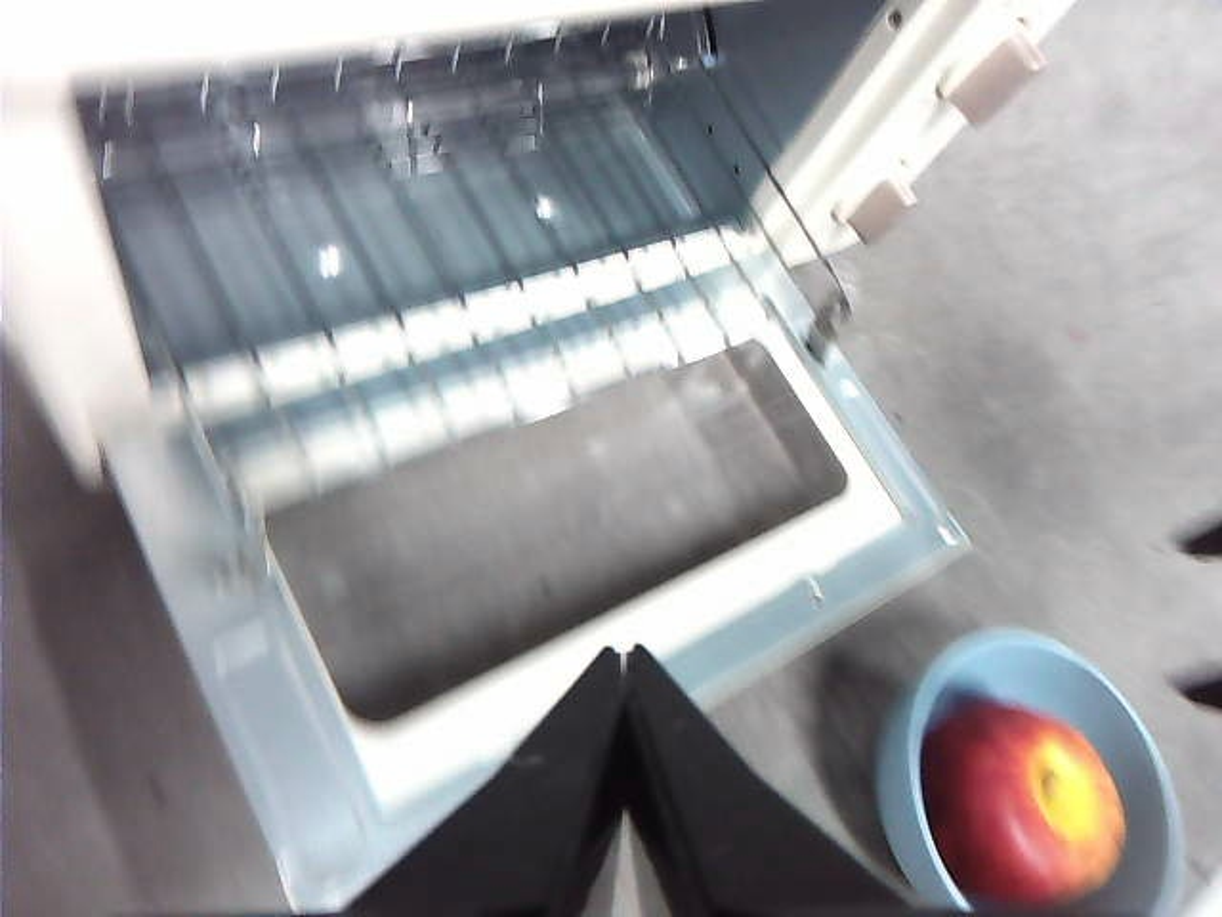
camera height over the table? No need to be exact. 13 inches
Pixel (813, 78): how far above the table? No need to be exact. 5 inches
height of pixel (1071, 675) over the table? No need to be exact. 2 inches
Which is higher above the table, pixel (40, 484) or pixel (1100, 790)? pixel (1100, 790)
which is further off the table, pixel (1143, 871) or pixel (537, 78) pixel (1143, 871)
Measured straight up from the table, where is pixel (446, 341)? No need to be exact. 2 inches
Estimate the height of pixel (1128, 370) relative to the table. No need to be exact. 0 inches
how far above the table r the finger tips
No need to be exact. 8 inches
